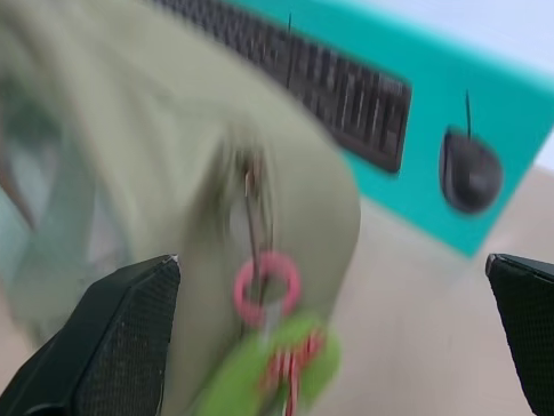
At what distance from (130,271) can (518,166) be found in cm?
34.5

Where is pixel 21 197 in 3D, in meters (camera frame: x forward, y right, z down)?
(0.200, -0.112, -0.005)

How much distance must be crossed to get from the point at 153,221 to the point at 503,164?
0.32m

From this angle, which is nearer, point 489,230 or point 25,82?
point 25,82

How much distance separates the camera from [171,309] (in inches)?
3.92

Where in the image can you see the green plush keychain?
(232,412)

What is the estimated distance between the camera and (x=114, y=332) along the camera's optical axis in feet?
0.22

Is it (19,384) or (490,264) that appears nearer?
(19,384)

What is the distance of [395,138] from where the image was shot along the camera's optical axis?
0.40m

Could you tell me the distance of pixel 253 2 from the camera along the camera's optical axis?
45.4 cm

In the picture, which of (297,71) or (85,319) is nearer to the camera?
(85,319)

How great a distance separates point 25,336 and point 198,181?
0.17 meters

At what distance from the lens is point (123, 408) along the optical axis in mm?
70

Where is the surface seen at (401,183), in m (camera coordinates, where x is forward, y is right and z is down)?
(0.410, 0.114, -0.022)

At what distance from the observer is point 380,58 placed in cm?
39.3

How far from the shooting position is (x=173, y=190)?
0.12 metres

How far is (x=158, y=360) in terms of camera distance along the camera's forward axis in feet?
0.29

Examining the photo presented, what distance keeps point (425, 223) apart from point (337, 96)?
14.3 centimetres
